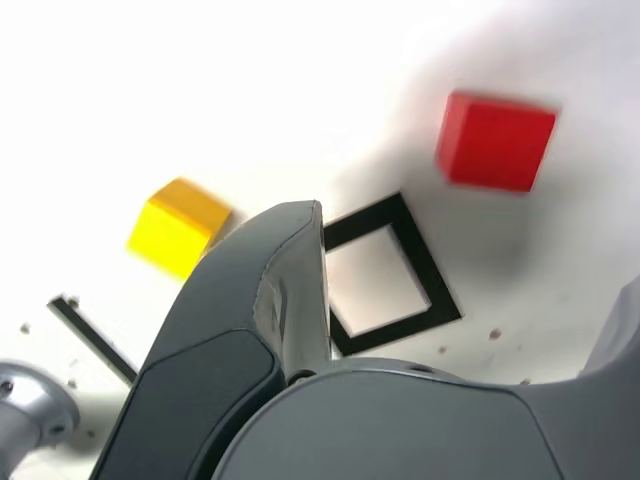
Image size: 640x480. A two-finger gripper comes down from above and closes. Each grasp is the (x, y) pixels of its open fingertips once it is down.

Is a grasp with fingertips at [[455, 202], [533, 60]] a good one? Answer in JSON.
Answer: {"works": true}

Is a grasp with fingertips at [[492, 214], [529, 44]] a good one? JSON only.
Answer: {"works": true}

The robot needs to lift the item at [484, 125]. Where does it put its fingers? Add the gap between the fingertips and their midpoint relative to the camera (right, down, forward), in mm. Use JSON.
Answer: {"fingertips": [[401, 119], [567, 147]], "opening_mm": 88, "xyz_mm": [88, -56, 204]}

